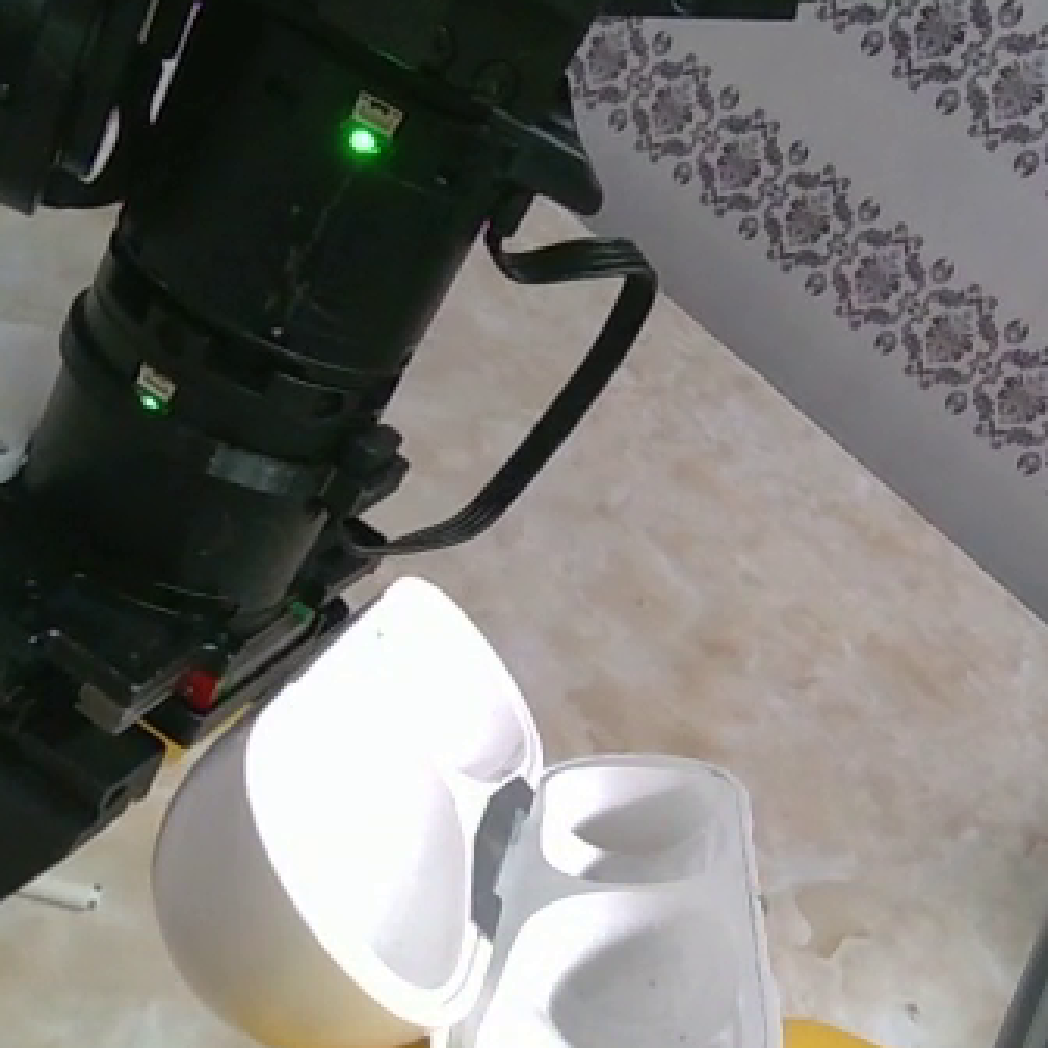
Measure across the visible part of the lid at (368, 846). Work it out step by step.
Real span: about 2.2 cm
Edge pixels: (254, 717), (482, 974)
Span in the image = sqrt((482 - 254)^2 + (974 - 717)^2) = 344 px
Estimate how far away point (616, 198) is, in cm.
84.8
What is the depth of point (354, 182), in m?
0.189
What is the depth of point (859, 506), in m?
0.700
